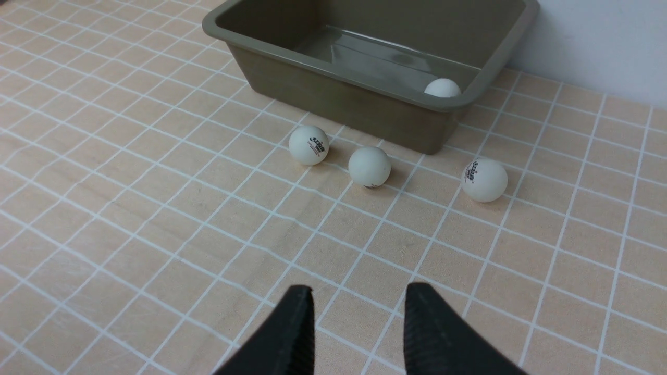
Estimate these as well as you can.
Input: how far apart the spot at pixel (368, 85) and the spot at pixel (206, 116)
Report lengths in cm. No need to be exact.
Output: Between the spot at pixel (368, 85) and the spot at pixel (206, 116), the distance is 22 cm.
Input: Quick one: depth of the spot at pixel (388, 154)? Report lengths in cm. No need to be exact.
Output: The camera is separated from the spot at pixel (388, 154) by 49 cm.
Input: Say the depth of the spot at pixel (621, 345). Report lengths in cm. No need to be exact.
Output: The spot at pixel (621, 345) has a depth from the camera of 35 cm.
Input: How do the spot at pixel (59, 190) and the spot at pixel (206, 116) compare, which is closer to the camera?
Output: Comparing how far the spot at pixel (59, 190) and the spot at pixel (206, 116) are from the camera, the nearer is the spot at pixel (59, 190).
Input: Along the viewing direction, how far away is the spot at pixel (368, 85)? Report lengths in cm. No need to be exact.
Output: By my estimate, the spot at pixel (368, 85) is 42 cm from the camera.
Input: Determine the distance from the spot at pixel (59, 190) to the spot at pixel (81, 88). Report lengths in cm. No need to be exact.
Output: The spot at pixel (59, 190) and the spot at pixel (81, 88) sit about 17 cm from each other.
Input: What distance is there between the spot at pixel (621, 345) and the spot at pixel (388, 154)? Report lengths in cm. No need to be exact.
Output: The estimated distance from the spot at pixel (388, 154) to the spot at pixel (621, 345) is 26 cm.
